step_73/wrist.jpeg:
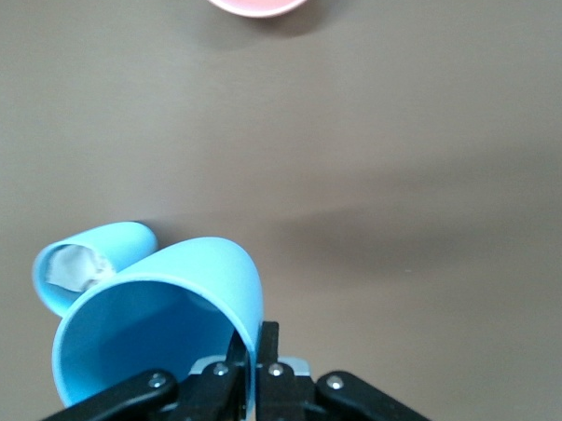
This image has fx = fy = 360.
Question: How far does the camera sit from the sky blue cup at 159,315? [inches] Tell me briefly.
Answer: 8.4in, roughly.

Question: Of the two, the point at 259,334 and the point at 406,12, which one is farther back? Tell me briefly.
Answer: The point at 406,12 is deeper.

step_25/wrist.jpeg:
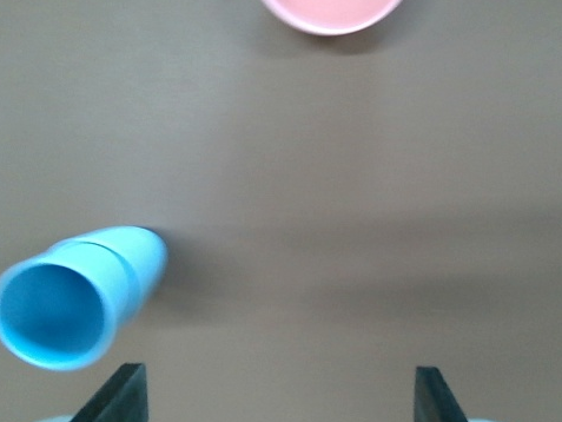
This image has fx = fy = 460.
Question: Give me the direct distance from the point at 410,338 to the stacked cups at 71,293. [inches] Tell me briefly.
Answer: That's roughly 12.6in.

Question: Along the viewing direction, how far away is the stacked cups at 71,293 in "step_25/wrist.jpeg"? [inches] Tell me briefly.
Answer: The depth is 15.1in.

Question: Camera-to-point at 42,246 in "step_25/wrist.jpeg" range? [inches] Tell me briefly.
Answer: I'd estimate 18.5in.

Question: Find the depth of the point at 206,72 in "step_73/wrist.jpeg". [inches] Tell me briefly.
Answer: 14.0in.

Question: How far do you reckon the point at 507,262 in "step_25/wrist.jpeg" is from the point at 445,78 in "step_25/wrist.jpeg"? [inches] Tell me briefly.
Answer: 7.6in or so.

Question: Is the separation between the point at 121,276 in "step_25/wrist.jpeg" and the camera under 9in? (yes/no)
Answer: No

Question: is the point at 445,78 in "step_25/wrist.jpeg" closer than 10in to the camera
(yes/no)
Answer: No

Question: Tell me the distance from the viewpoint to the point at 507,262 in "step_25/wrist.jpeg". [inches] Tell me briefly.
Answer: The point at 507,262 in "step_25/wrist.jpeg" sits about 17.4in away.

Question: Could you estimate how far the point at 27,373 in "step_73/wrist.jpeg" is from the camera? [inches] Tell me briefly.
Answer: The point at 27,373 in "step_73/wrist.jpeg" sits about 18.3in away.

